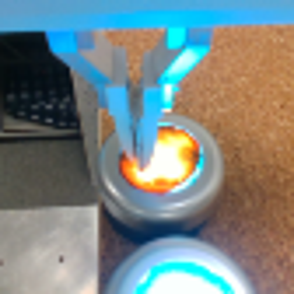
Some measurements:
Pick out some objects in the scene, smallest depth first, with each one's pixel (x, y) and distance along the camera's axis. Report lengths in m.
1. round grey button device: [166, 264], 0.158 m
2. round grey button device: [194, 197], 0.176 m
3. silver metal plate: [54, 250], 0.618 m
4. black keyboard: [33, 92], 1.508 m

